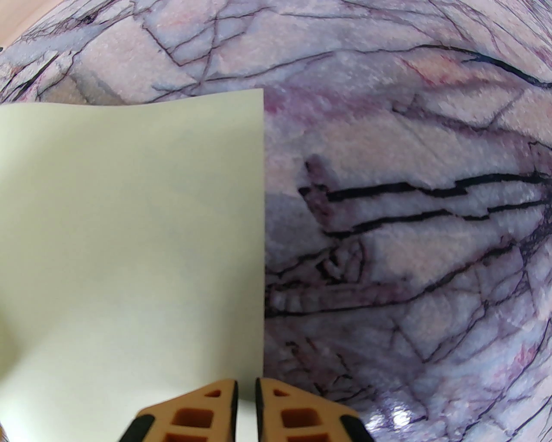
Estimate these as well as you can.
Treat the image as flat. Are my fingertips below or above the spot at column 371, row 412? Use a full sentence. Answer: The fingertips appear above the spot at column 371, row 412 in the image.
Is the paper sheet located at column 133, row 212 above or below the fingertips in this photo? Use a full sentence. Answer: The paper sheet located at column 133, row 212 appears above the fingertips in the photo.
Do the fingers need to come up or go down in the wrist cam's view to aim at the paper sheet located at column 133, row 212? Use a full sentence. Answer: From the wrist cam's viewpoint, getting the tool on the paper sheet located at column 133, row 212 means going up.
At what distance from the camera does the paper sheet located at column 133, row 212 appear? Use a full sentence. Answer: The range from the camera to the paper sheet located at column 133, row 212 is 10.4 cm.
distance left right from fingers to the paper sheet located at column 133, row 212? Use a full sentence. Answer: The side-to-side move that centers the gripper on the paper sheet located at column 133, row 212 is 4.7 cm left.
